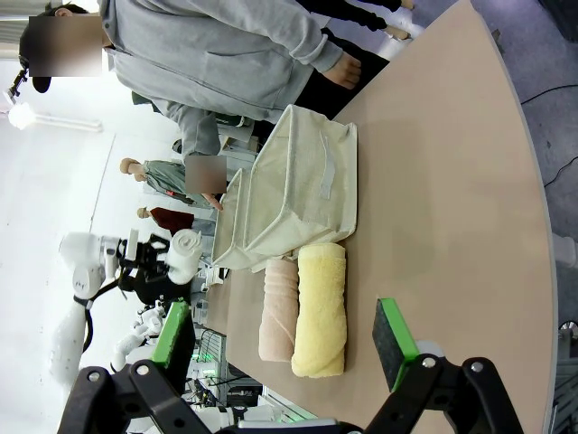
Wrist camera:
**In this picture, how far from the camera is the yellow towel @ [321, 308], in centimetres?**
Approximately 49.2 cm.

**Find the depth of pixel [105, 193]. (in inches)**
Approximately 183.9 in.

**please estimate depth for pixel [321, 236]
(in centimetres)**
Approximately 55.0 cm.

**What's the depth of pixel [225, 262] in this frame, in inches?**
Approximately 36.3 in.

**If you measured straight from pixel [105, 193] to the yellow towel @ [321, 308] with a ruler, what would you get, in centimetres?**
Approximately 517.5 cm.

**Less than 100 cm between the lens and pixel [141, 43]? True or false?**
True.

